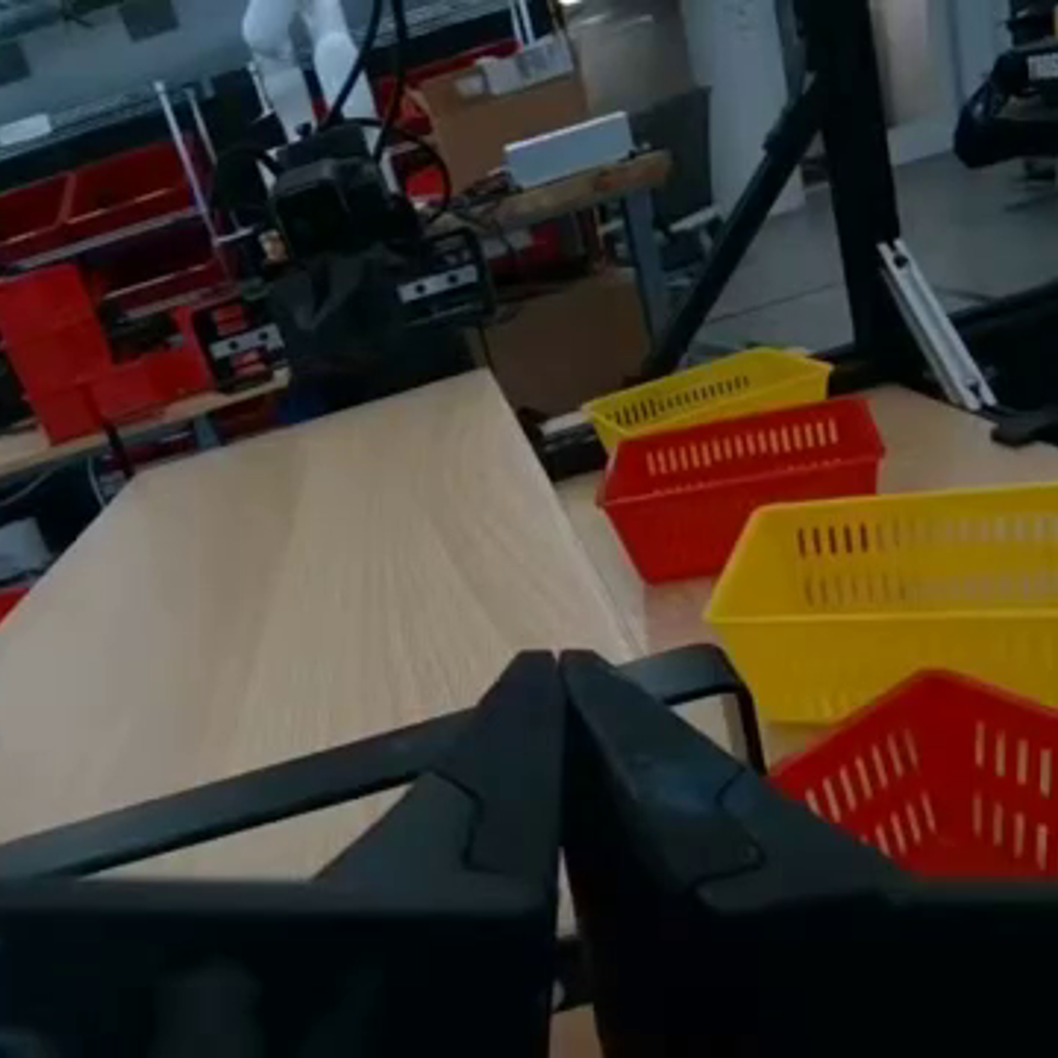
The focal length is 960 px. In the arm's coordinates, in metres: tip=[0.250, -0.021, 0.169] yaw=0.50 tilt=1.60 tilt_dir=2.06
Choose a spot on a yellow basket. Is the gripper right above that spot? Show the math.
Yellow basket: at (983, 583)
Going straight down, the gripper lands at: (650, 988)
Offset right in the picture ≈ 0.177 m
Offset up in the picture ≈ 0.299 m
Picture right, in the arm's axes = (cos(yaw), sin(yaw)) = (cos(0.50), sin(0.50)) = (0.878, 0.479)
Picture up, in the arm's axes = (-sin(yaw), cos(yaw)) = (-0.479, 0.878)
Move = offset right × picture right + offset up × picture up = 0.177 × (0.878, 0.479) + 0.299 × (-0.479, 0.878) = (0.012, 0.347) m
Target = tip + move = (0.250, -0.021) + (0.012, 0.347) = (0.262, 0.326) m
Length of the move = √(0.012² + 0.347²) = 0.347 m
Lined up (within 0.02 m)? 0.347 ≥ 0.02, so no
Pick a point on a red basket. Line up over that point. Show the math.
Red basket: at (674, 501)
Going straight down, the gripper lands at: (650, 988)
Offset right in the picture ≈ 0.065 m
Offset up in the picture ≈ 0.410 m
Picture right, in the arm's axes = (cos(yaw), sin(yaw)) = (cos(0.50), sin(0.50)) = (0.878, 0.479)
Picture up, in the arm's axes = (-sin(yaw), cos(yaw)) = (-0.479, 0.878)
Move = offset right × picture right + offset up × picture up = 0.065 × (0.878, 0.479) + 0.410 × (-0.479, 0.878) = (-0.139, 0.391) m
Target = tip + move = (0.250, -0.021) + (-0.139, 0.391) = (0.111, 0.370) m
Length of the move = √((-0.139)² + 0.391²) = 0.415 m
Lined up before the move (within 0.02 m)? 0.415 ≥ 0.02, so no
